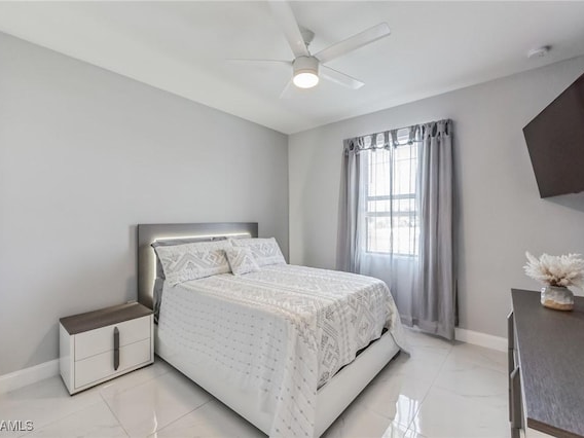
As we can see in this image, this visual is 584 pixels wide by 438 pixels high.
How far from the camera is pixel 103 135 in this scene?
2504 mm

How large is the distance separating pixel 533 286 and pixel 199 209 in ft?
11.4

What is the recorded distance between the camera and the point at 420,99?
10.3 ft

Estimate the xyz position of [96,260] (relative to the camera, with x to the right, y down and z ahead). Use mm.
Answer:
(-1750, 370, 2444)

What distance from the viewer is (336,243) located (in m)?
3.81

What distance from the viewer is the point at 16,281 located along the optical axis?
2062 millimetres

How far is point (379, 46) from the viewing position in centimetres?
219

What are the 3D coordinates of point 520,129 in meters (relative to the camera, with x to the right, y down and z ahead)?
(2.12, -0.84, 2.56)

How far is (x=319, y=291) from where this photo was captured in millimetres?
2140

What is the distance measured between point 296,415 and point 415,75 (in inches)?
115

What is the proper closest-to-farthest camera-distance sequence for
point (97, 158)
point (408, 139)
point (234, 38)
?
1. point (234, 38)
2. point (97, 158)
3. point (408, 139)

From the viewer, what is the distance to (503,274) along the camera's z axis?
2671 millimetres

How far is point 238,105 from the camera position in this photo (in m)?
3.33

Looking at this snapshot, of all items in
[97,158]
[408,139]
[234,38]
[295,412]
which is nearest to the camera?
[295,412]

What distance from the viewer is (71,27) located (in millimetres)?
1978

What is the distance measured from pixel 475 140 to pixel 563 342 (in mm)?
2339

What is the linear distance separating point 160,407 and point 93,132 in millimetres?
2314

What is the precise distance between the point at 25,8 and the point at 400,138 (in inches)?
134

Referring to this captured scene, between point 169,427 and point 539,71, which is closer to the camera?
point 169,427

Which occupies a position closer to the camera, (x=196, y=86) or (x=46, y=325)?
(x=46, y=325)

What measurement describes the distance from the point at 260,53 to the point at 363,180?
194 centimetres

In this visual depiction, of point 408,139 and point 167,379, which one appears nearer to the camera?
point 167,379

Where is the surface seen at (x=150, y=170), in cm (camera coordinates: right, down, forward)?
(-146, -51, 283)
